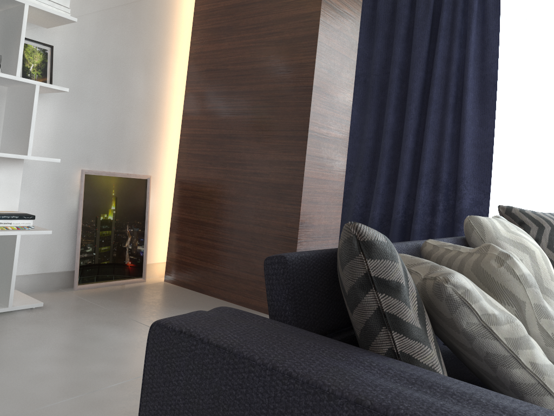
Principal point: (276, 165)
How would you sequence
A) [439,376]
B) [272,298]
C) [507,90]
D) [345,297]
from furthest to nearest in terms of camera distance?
1. [507,90]
2. [272,298]
3. [345,297]
4. [439,376]

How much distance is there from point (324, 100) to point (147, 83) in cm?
122

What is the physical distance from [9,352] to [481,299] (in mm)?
1738

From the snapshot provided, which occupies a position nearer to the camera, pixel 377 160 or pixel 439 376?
pixel 439 376

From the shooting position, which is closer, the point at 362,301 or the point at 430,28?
the point at 362,301

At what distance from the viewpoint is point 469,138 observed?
3.67 m

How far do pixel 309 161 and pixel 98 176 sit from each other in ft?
4.24

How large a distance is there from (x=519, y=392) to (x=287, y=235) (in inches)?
72.4

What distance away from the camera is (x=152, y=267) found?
3271 mm

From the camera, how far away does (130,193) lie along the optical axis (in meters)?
3.09

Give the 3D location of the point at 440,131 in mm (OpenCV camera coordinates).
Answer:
(1308, -272, 3833)

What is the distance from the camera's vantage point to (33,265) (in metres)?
2.63

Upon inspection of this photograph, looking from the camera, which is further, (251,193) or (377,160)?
(377,160)

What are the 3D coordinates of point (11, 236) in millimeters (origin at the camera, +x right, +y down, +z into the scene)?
(-1272, 340, 2285)

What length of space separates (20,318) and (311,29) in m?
2.05

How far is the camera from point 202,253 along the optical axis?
3022 millimetres

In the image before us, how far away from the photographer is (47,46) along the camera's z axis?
2.61 metres

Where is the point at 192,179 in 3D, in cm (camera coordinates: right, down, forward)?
(-56, 9, 314)

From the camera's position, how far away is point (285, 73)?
9.02 feet

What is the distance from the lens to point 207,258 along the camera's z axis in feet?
9.81

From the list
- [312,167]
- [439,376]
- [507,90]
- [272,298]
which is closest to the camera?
[439,376]

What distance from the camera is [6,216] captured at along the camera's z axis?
2.25 meters

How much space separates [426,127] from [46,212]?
282 centimetres
